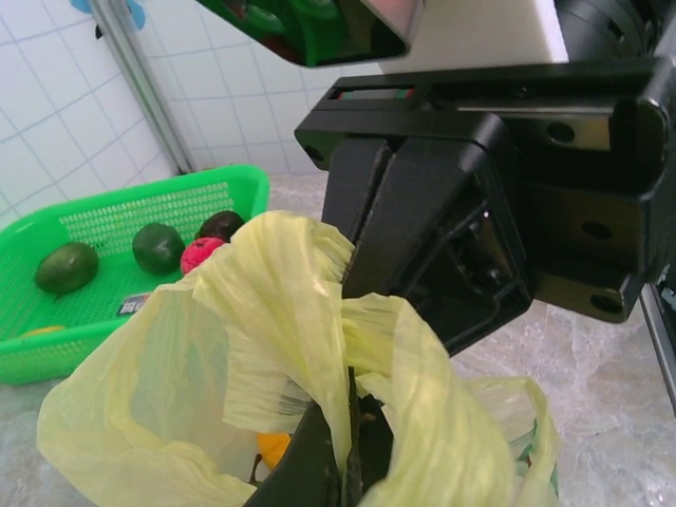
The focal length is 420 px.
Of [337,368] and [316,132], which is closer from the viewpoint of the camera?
[337,368]

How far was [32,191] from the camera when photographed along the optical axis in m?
0.583

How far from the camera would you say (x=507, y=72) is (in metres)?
0.099

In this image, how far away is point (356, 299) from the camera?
0.098 m

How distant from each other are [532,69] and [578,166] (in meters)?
0.025

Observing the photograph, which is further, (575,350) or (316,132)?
(575,350)

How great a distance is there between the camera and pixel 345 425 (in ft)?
0.242

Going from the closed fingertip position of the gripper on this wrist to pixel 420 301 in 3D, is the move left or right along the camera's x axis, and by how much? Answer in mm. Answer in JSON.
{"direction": "right", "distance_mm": 24}

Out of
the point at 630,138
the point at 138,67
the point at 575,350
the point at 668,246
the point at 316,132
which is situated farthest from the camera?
the point at 138,67

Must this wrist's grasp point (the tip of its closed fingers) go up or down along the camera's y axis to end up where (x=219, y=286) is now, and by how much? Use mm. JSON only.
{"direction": "up", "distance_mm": 25}

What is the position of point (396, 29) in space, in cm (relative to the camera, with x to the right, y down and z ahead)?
(1.2, -4.6, 8.4)

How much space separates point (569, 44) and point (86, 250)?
0.613 m

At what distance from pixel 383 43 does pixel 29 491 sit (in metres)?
0.475

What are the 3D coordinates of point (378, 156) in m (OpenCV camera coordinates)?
(0.011, -0.026, 0.109)

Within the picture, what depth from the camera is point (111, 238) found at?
23.28 inches

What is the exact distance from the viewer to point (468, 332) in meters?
0.120

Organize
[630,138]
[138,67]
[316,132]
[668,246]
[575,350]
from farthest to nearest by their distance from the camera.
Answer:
[138,67] → [575,350] → [316,132] → [668,246] → [630,138]

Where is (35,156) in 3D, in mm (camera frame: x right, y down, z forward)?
(-431, -141, 585)

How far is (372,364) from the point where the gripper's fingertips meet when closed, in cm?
1.0

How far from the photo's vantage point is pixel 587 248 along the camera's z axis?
0.353 ft

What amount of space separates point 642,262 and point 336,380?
80mm

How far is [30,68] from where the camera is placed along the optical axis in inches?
22.52

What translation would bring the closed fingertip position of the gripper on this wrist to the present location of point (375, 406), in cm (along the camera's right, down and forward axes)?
(0.6, -0.5, -1.9)

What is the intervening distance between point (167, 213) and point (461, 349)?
0.535 metres

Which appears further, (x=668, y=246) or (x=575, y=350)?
(x=575, y=350)

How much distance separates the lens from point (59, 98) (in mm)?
614

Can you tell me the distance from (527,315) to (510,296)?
1.043ft
